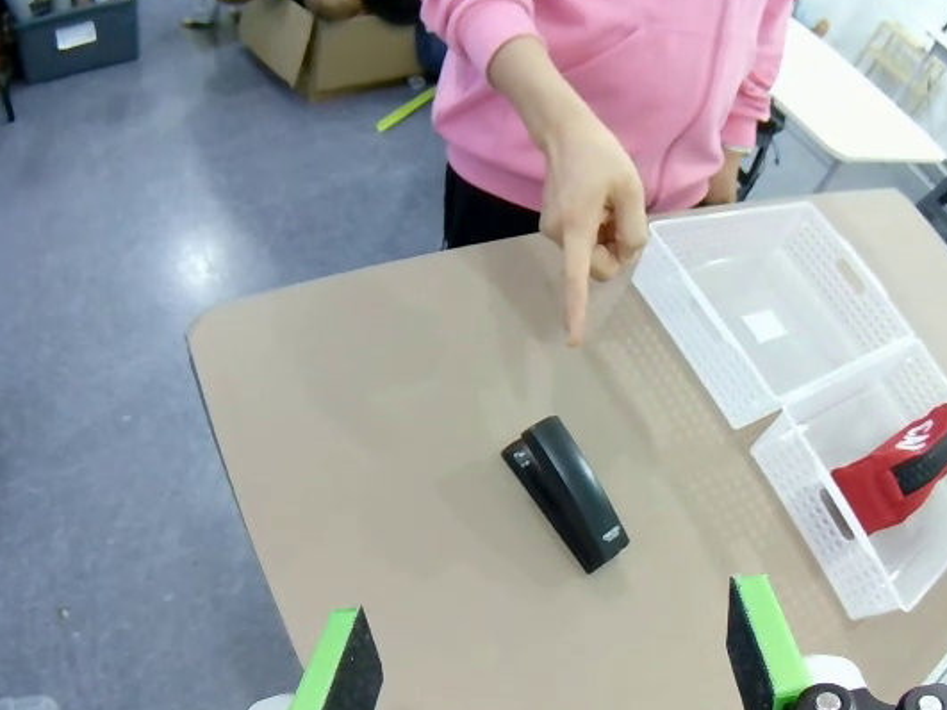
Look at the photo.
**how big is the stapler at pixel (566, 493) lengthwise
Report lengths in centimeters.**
Roughly 11 centimeters.

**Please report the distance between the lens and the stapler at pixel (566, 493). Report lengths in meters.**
I'd estimate 0.46 meters.

